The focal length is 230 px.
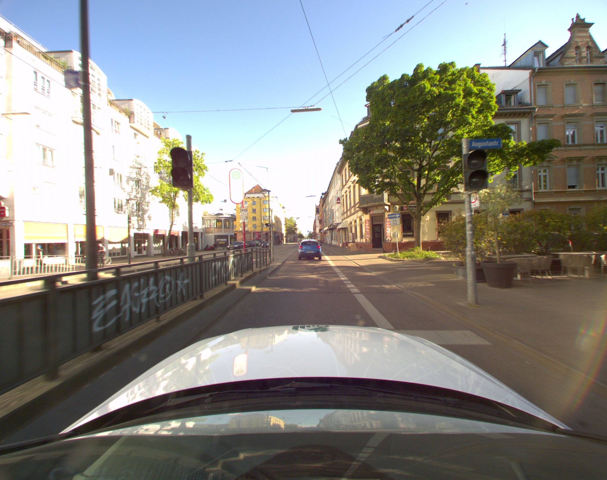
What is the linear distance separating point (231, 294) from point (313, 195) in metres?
32.6

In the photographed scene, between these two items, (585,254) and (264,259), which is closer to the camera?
(585,254)

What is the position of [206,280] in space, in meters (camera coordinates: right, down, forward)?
(-2.32, 0.94, 5.21)

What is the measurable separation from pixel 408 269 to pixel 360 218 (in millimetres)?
13229

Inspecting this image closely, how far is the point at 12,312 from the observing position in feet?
6.09

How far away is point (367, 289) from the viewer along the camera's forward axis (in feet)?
22.4

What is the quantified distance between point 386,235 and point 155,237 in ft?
110

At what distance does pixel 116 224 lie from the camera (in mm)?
23964

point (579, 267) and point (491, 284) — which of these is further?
point (579, 267)

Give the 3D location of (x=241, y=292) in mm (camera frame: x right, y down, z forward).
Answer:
(-1822, 1465, 6245)

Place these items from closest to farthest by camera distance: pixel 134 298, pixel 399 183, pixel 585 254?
pixel 134 298
pixel 585 254
pixel 399 183

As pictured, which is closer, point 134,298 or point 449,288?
point 134,298

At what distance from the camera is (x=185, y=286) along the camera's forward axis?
4.35 meters

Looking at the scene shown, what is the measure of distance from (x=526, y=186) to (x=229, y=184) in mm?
24586

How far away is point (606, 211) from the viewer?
320 inches

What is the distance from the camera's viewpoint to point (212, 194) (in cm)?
3517

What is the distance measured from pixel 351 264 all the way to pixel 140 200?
90.4 ft

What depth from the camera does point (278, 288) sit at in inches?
282

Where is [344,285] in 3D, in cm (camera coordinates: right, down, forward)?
(122, 152, 749)

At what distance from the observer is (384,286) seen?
7376 millimetres

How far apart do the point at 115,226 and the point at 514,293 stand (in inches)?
1233

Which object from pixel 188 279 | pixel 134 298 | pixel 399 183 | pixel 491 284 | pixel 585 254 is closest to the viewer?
pixel 134 298

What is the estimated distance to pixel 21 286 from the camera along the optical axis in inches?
323
